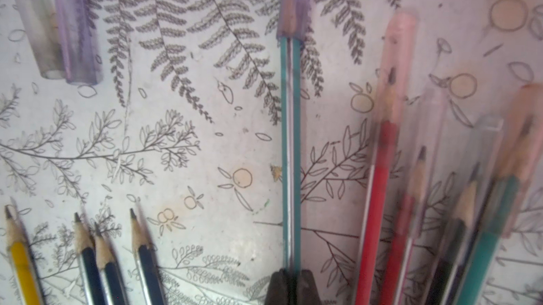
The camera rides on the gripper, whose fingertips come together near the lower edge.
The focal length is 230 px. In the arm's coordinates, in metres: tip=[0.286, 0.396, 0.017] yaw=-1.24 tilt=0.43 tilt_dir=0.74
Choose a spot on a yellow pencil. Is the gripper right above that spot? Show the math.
Yellow pencil: at (18, 247)
Going straight down, the gripper lands at: (294, 280)
Error right in the picture ≈ -0.146 m
Error up in the picture ≈ 0.003 m
Picture right, in the arm's axes = (cos(yaw), sin(yaw)) = (cos(-1.24), sin(-1.24)) = (0.325, -0.946)
Picture up, in the arm's axes = (-sin(yaw), cos(yaw)) = (0.946, 0.325)
Move = error right × picture right + error up × picture up = -0.146 × (0.325, -0.946) + 0.003 × (0.946, 0.325) = (-0.045, 0.139) m
Target = tip + move = (0.286, 0.396) + (-0.045, 0.139) = (0.241, 0.535) m
Length of the move = √((-0.045)² + 0.139²) = 0.146 m
Lined up (within 0.02 m)? 0.146 ≥ 0.02, so no
